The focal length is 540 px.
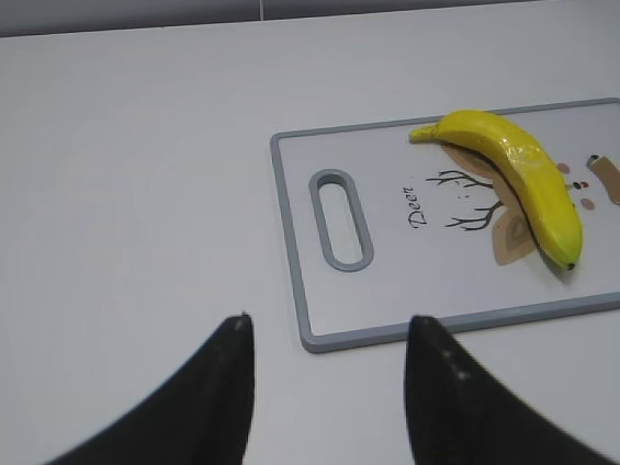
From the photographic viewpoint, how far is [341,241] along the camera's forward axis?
16.97 inches

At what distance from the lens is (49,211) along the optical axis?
0.460m

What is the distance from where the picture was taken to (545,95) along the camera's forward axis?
1.783ft

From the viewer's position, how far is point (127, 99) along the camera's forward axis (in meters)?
0.557

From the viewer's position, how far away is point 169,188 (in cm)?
47.5

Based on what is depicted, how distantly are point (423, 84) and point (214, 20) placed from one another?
28.1cm

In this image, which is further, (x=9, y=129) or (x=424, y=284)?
(x=9, y=129)

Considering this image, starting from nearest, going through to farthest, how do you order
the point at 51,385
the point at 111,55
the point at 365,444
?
1. the point at 365,444
2. the point at 51,385
3. the point at 111,55

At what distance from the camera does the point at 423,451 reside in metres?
0.105

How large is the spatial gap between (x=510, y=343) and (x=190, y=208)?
0.894ft

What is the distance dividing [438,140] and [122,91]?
1.079ft

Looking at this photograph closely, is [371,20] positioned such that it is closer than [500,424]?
No

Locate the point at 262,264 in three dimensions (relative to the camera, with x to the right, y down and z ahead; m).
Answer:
(-0.037, 0.025, 0.420)

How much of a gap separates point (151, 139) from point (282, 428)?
0.997ft

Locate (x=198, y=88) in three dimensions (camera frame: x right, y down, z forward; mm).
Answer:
(-118, -152, 566)

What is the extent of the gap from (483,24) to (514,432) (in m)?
0.645

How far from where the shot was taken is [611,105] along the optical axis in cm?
52.5

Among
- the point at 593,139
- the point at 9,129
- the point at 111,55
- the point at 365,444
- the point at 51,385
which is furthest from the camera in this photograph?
the point at 111,55

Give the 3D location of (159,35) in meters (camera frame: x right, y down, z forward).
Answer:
(-0.177, -0.232, 0.635)

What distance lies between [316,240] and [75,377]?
0.195 m

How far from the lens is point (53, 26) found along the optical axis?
64.8 cm

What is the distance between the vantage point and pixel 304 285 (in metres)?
0.403

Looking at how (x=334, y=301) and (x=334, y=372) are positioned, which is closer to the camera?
(x=334, y=372)
